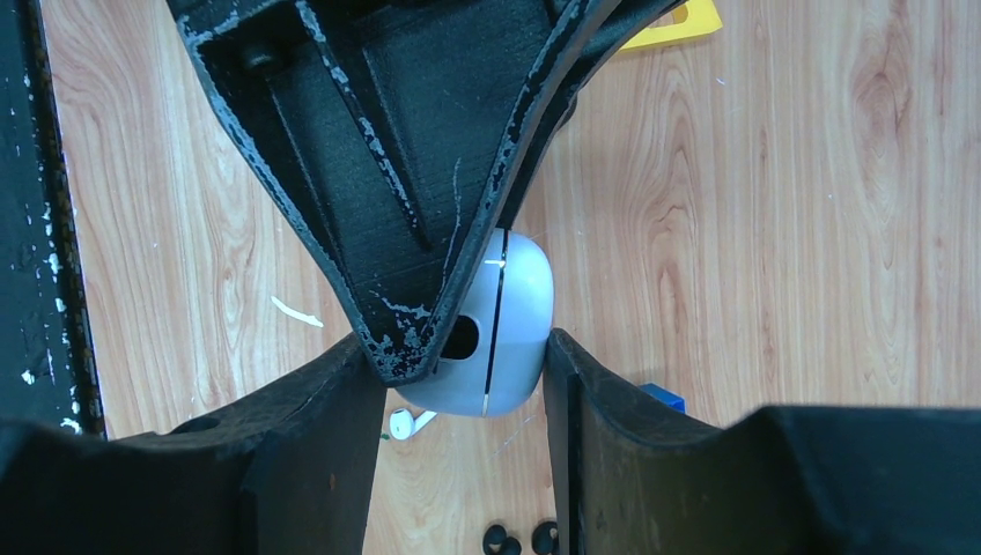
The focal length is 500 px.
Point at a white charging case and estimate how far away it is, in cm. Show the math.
Location: (481, 382)
Edge pixels: (450, 413), (546, 257)
Size in the image = sqrt((546 - 450)^2 + (413 - 257)^2) = 183 px
Real size: about 4.9 cm
Depth = focal length * real size / size in the image = 500 * 4.9 / 183 = 13.4 cm
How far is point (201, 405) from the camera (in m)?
0.29
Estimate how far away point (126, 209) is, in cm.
27.5
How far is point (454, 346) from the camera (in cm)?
12.7
